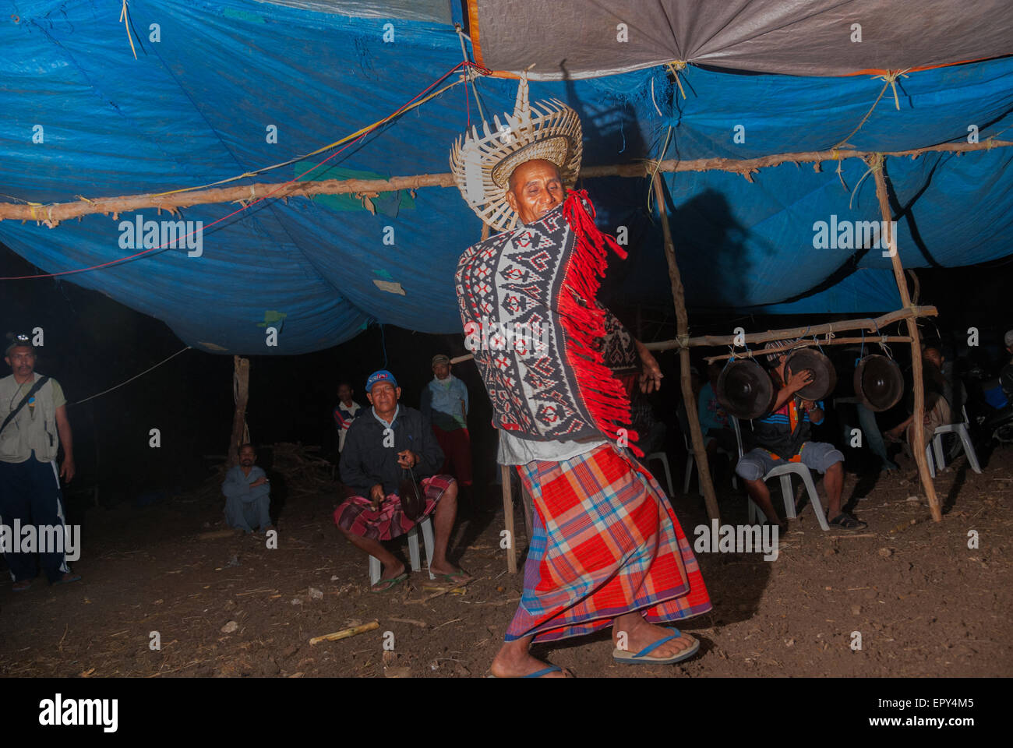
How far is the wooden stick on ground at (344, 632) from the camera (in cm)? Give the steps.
Edge pixels: (309, 643), (379, 623)
True size ≈ 39.4 cm
Size in the image = √((379 - 309)² + (643 - 623)²) = 73 px
Focal length ≈ 720 px
Distance = focal length · true size / size in the image = 720 · 39.4 / 73 = 388.6 cm
